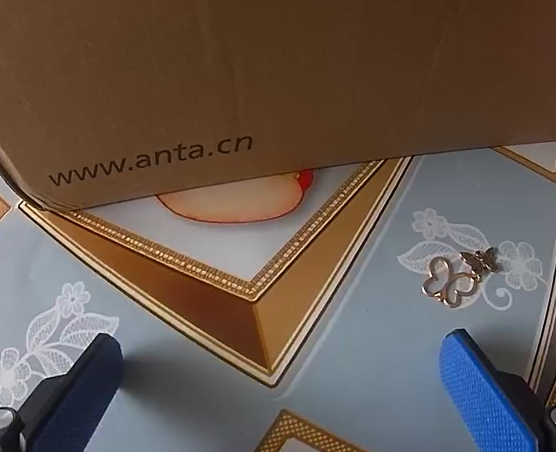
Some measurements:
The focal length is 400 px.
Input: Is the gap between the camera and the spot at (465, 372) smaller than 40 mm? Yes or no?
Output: No.
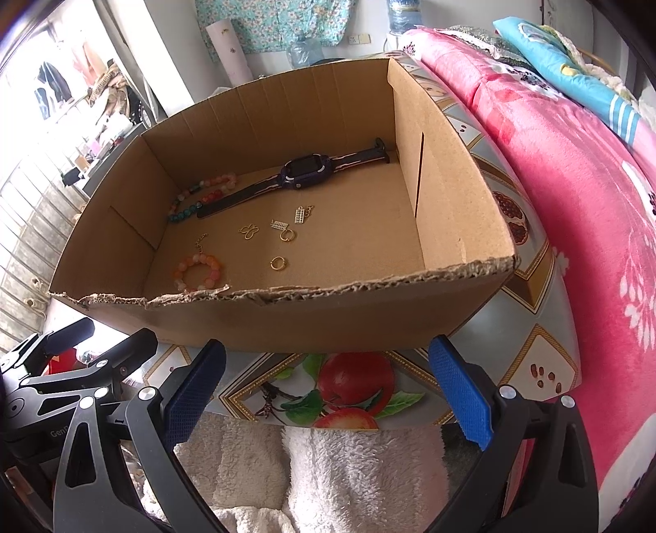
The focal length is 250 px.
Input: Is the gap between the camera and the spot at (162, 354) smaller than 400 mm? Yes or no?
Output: Yes.
